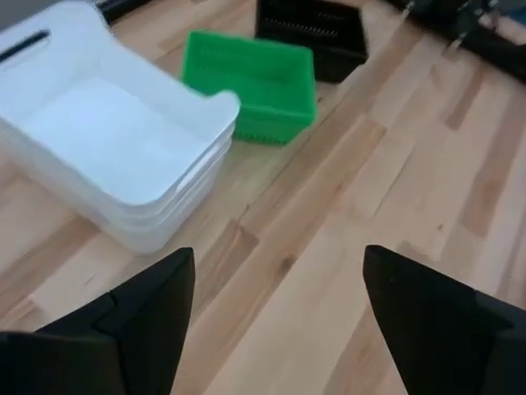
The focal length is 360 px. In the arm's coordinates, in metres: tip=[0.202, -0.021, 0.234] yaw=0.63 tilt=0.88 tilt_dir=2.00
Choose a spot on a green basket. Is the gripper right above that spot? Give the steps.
Green basket: at (261, 69)
Going straight down, the gripper lands at: (196, 352)
Error right in the image ≈ 0.058 m
Error up in the image ≈ 0.340 m
Image right, in the arm's axes = (cos(yaw), sin(yaw)) = (cos(0.63), sin(0.63)) = (0.808, 0.589)
Image up, in the arm's axes = (-sin(yaw), cos(yaw)) = (-0.589, 0.808)
Move = error right × image right + error up × image up = 0.058 × (0.808, 0.589) + 0.340 × (-0.589, 0.808) = (-0.153, 0.309) m
New position = tip + move = (0.202, -0.021) + (-0.153, 0.309) = (0.049, 0.288) m
Length of the move = √((-0.153)² + 0.309²) = 0.345 m
Lined up (within 0.02 m)? 0.345 ≥ 0.02, so no
